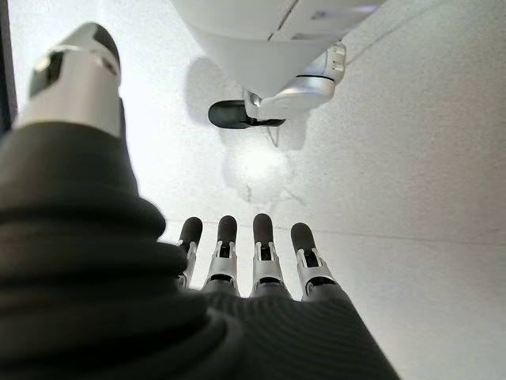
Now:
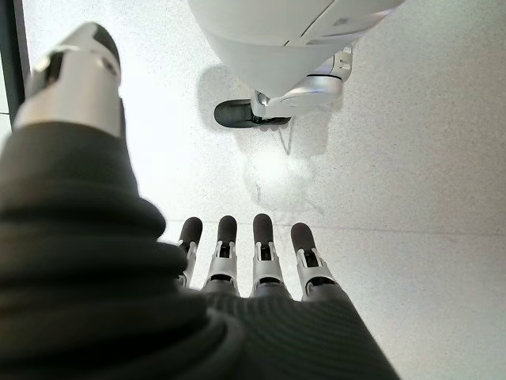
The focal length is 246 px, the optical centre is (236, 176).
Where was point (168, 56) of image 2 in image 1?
[162, 50]
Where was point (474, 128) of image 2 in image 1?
[458, 142]
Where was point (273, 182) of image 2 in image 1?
[264, 185]
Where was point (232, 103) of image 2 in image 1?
[227, 103]
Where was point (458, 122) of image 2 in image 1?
[444, 135]
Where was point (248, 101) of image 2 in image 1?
[242, 102]
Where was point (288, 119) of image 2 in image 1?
[283, 121]
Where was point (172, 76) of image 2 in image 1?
[166, 71]
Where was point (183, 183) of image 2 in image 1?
[173, 182]
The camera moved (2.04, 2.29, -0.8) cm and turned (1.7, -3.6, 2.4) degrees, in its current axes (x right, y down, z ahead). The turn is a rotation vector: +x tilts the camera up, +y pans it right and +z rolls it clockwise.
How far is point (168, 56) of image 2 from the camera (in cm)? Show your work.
Match in image 1: (162, 50)
Lens distortion: small
With the camera's turn undone = (162, 50) rotated by (-1.7, 3.6, -2.4) degrees = (175, 64)
Parallax in y = 64 - 56 = 8 px, too small to triangulate
Depth by eye ~ 64.7 cm
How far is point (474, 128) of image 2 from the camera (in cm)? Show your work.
Match in image 1: (458, 142)
Lens distortion: too large to triangulate
Depth by eye ~ 62.3 cm
